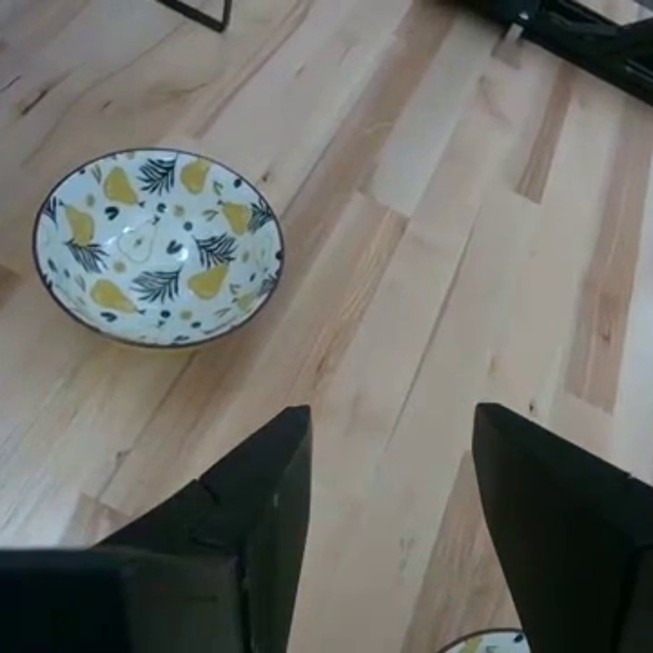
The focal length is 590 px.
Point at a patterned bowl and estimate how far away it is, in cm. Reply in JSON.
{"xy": [156, 233], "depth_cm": 34.2}
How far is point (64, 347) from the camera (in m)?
0.31
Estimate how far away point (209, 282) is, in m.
0.34
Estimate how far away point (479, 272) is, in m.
0.42
